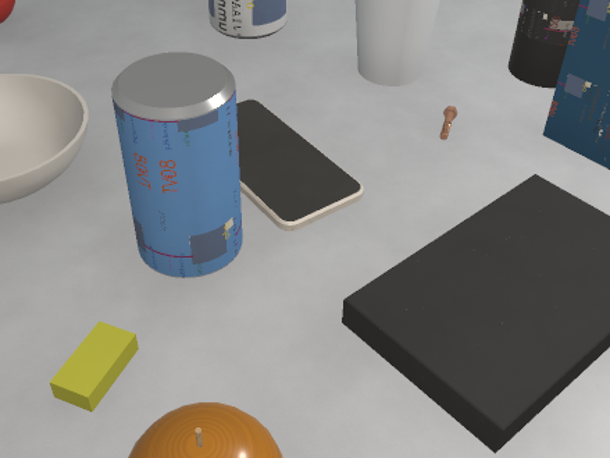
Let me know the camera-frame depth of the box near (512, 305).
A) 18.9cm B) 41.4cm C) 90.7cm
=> B
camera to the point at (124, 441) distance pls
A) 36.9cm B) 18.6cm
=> A
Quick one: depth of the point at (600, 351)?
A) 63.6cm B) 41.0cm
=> B
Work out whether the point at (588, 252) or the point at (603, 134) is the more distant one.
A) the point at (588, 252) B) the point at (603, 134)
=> B
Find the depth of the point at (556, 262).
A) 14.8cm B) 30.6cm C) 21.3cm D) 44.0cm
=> D
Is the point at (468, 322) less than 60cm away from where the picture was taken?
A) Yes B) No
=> A
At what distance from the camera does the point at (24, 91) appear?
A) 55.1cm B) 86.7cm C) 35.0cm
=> A
